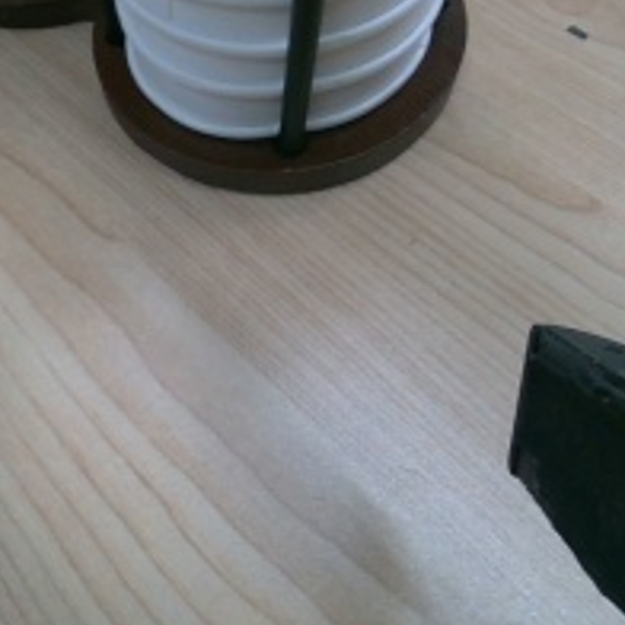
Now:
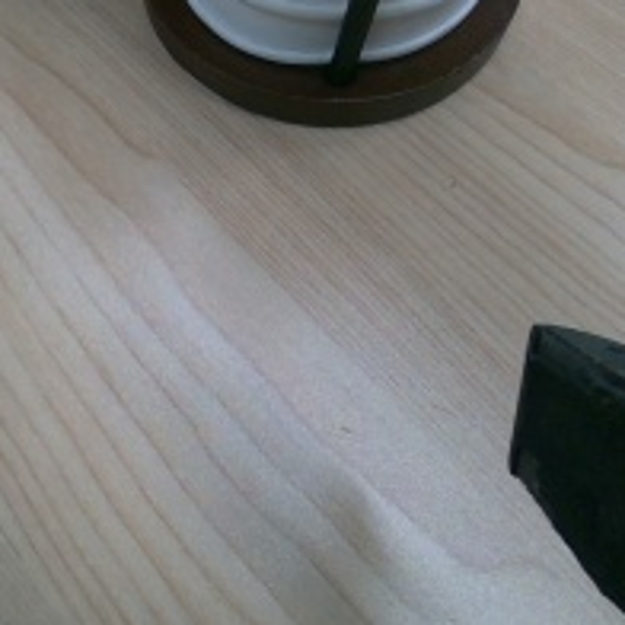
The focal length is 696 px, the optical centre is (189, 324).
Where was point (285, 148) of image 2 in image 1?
[244, 219]
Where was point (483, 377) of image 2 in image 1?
[453, 437]
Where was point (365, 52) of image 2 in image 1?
[310, 122]
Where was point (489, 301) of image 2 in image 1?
[455, 358]
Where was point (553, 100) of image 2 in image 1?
[507, 148]
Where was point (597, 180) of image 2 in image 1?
[557, 225]
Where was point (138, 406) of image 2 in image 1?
[113, 490]
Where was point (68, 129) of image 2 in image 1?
[34, 218]
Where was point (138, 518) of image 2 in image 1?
[117, 604]
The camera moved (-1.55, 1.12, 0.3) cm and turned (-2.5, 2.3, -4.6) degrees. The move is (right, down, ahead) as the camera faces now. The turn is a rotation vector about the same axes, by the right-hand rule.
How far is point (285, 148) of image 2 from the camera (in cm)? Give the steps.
Match in image 1: (244, 219)
Lens distortion: small
Corrected for the turn = (244, 219) rotated by (2.5, -2.3, 4.6) degrees = (226, 192)
Disparity in x = 226 − 285 = -59 px
Pixels from centre = 226 − 189 = 37 px
Depth = (focal length × move right − pixels from centre × move ahead) ÷ disparity = (696 × (-1.55) − 37 × 0.3) ÷ (-59) = (-1078.8 − 11.1) ÷ (-59) = -1089.9 ÷ (-59) = 18.5 cm
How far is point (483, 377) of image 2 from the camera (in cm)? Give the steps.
Match in image 1: (453, 437)
Lens distortion: small
Corrected for the turn = (453, 437) rotated by (2.5, -2.3, 4.6) degrees = (411, 424)
Disparity in x = 411 − 483 = -72 px
Pixels from centre = 411 − 189 = 222 px
Depth = (focal length × move right − pixels from centre × move ahead) ÷ disparity = (696 × (-1.55) − 222 × 0.3) ÷ (-72) = (-1078.8 − 66.6) ÷ (-72) = -1145.4 ÷ (-72) = 15.9 cm
